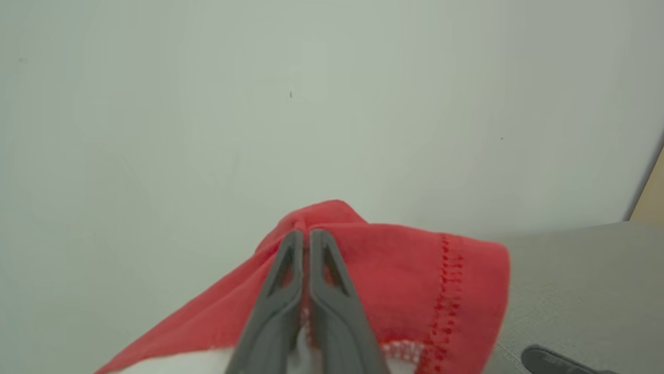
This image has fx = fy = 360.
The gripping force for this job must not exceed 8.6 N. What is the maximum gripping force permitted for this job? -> The maximum permitted gripping force is 8.6 N.
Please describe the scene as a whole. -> A gripper with two dark grey fingers is positioned at a piece of red and white fabric. Behind the fabric is a plain, pale surface with a few small dark specks. A grey area and part of a dark, rounded object are visible towards the lower right.
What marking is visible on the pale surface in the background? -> The pale surface has a few small dark specks on it.
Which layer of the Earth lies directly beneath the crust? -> The mantle lies directly beneath the Earth's crust.
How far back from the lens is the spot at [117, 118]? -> Approximately 0.490 m.
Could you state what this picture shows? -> The picture shows a gripper's two fingers at a piece of red and white fabric in front of a pale surface.
